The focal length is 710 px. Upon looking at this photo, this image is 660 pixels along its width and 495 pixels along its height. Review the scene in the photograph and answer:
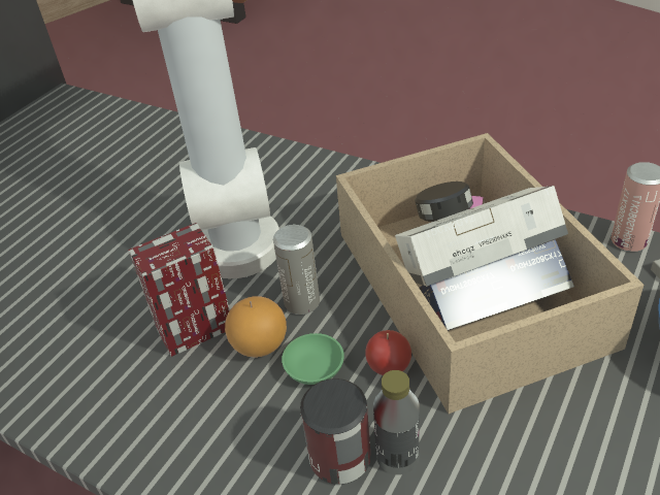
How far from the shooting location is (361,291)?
1066mm

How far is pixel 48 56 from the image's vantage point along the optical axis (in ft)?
5.254

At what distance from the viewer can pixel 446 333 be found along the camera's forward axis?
32.81 inches

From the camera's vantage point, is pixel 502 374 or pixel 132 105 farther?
pixel 132 105

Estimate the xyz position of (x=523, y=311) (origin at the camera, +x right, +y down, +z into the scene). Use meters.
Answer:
(0.273, 0.091, 1.005)

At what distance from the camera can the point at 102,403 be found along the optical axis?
94.7cm

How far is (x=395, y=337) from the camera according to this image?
0.921 metres

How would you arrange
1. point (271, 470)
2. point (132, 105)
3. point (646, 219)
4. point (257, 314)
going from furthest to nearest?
1. point (132, 105)
2. point (646, 219)
3. point (257, 314)
4. point (271, 470)

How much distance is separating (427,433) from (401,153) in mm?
1732

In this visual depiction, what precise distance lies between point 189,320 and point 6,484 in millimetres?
968

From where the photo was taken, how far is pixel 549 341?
871mm

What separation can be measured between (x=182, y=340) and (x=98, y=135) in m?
0.652

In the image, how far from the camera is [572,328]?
0.871 m

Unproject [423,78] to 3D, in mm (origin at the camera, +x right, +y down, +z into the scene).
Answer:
(379, -685, 2889)

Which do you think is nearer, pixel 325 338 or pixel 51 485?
pixel 325 338

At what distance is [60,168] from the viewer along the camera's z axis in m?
1.382

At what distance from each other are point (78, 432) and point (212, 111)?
454 millimetres
